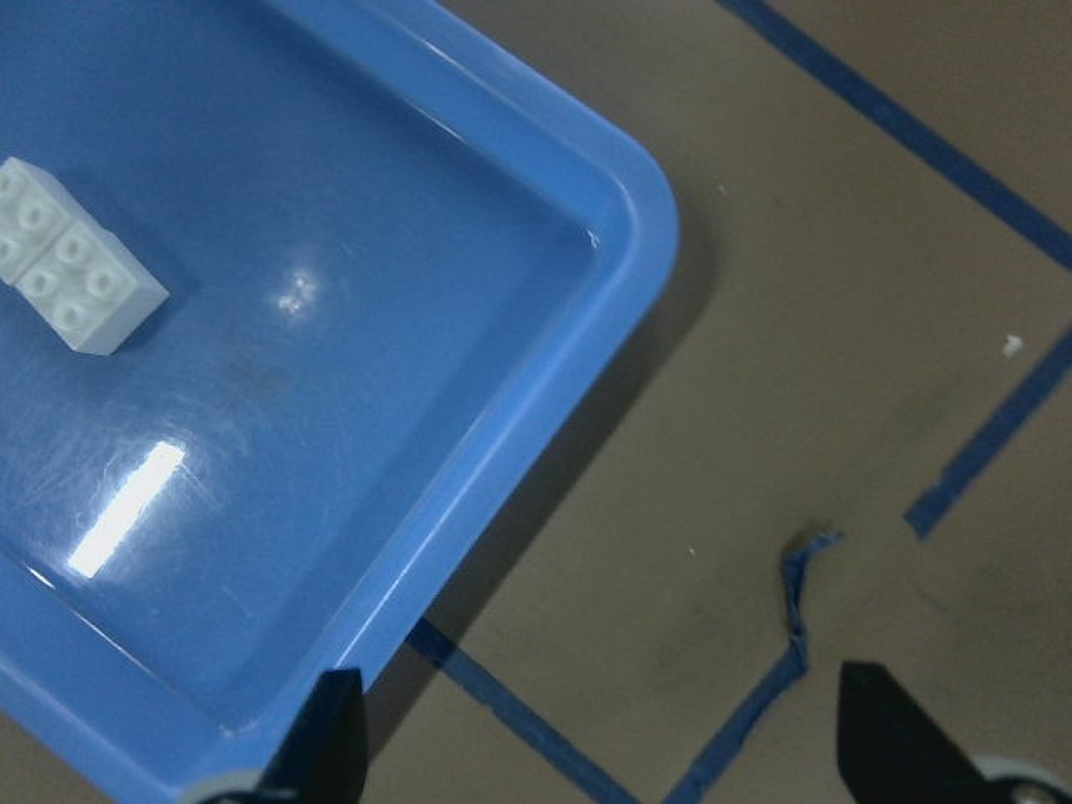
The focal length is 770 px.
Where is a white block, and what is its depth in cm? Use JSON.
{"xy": [72, 268], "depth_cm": 25.8}
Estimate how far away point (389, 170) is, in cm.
27.2
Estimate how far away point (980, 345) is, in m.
0.25
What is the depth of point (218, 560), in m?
0.27
